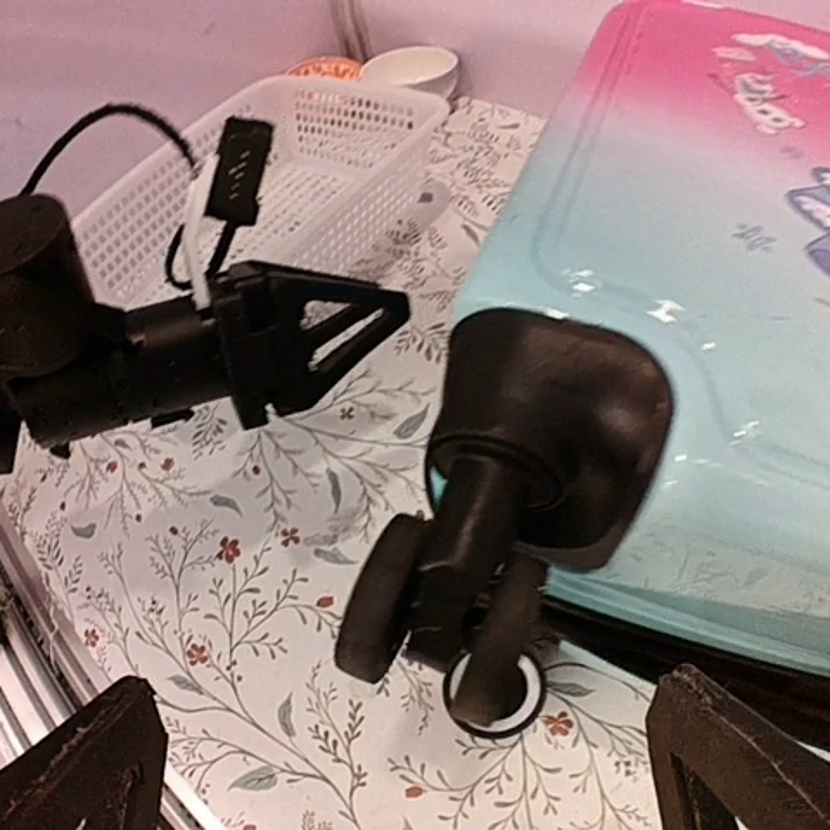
How far is the wheel @ (374, 621) from the end of the gripper fingers?
[A] 59 mm
[B] 30 mm
[C] 16 mm

[A]

